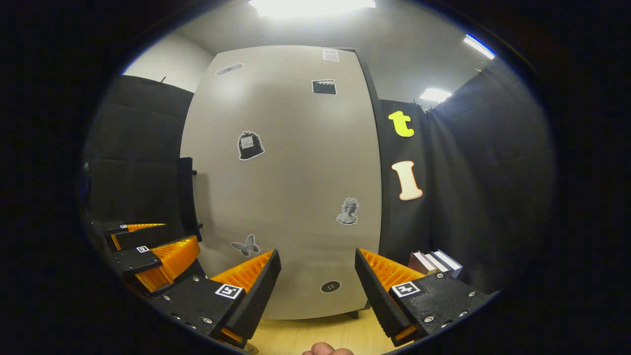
From where the camera stands, is the spot at (427, 226) or the spot at (366, 235) closer?
=> the spot at (366, 235)
Let me know the depth of the spot at (368, 283).
=> approx. 9.3 centimeters
Please estimate how far the spot at (369, 195) lies from the spot at (368, 283).
=> approx. 18.8 centimeters
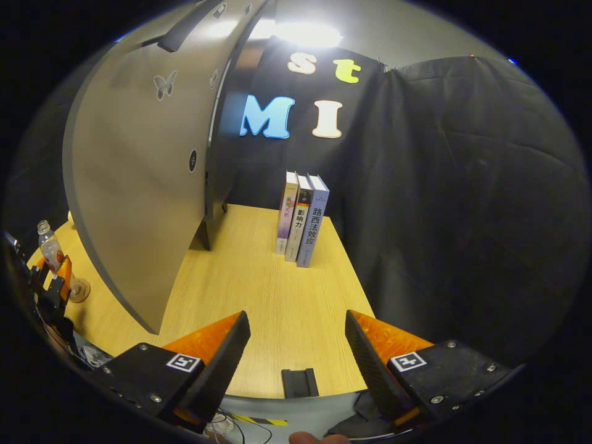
From where the camera stands, is the spot at (184, 176) or the light wooden tabletop at (266, 308) closer?
=> the spot at (184, 176)
Let me know the depth of the spot at (402, 139).
=> approx. 81.3 centimeters
Please estimate how far the spot at (281, 132) lies from the light wooden tabletop at (266, 308).
=> approx. 95.8 centimeters
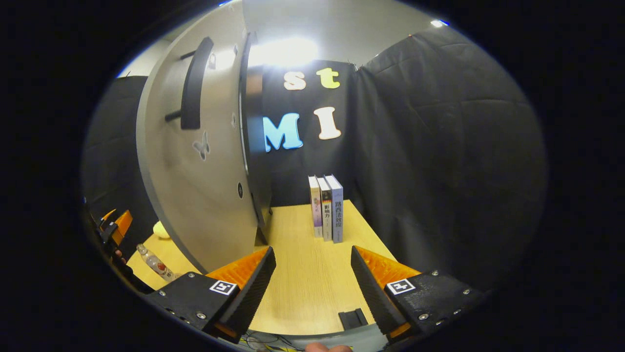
From where the camera stands, is the spot at (370, 162) or the spot at (410, 210) closer?
=> the spot at (410, 210)
Let me know the depth of the spot at (242, 171).
=> approx. 40.2 centimeters
Please estimate how far the spot at (387, 87) lies from the spot at (318, 150).
=> approx. 74.3 centimeters
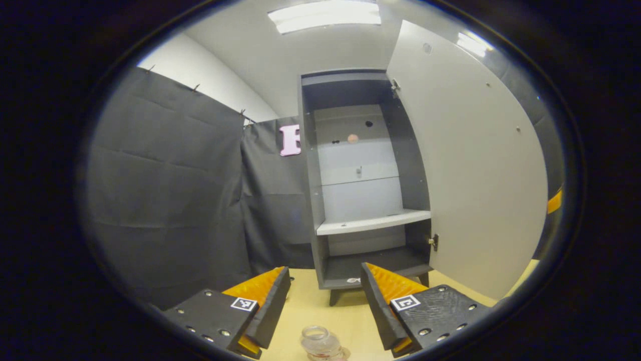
From where the camera stands, is the spot at (290, 138) or the cabinet at (360, 200) closer?
=> the cabinet at (360, 200)
Let me know the depth of the spot at (379, 83).
=> approx. 55.0 centimeters
Please estimate how far the spot at (214, 107) lies from the cabinet at (360, 200).
=> approx. 144.9 centimeters
